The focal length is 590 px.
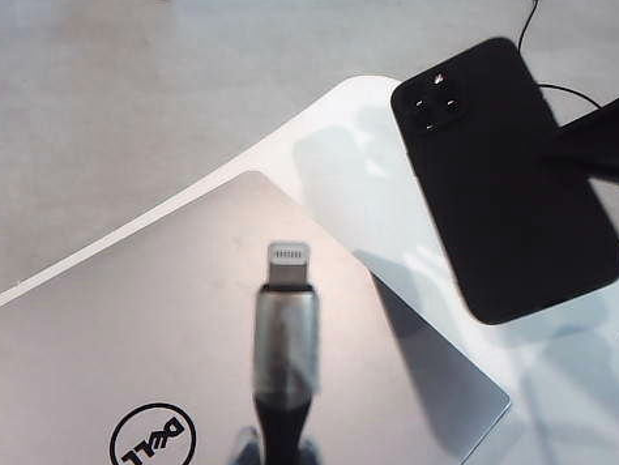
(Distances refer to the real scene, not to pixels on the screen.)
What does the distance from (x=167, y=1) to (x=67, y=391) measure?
1.630 meters

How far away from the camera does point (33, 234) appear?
1.181 m

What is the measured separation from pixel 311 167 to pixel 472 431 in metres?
0.224

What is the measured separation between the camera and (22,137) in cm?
132.9

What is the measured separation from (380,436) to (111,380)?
142 mm

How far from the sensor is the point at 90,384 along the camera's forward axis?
0.307 m

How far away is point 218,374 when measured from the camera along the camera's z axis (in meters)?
0.319

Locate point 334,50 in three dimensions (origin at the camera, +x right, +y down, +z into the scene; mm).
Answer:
(74, -525, 1702)

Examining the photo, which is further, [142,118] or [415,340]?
[142,118]

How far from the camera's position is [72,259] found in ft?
1.176

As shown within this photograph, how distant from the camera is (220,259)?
1.197ft

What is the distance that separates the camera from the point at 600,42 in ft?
6.341

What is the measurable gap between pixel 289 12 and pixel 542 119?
5.270 feet

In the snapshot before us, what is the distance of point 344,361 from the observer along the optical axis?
0.335 m

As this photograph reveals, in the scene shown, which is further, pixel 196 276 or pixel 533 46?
pixel 533 46

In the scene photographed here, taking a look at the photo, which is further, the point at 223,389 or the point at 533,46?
the point at 533,46

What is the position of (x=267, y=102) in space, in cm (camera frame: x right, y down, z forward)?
(-10.8, -33.3, 152.1)
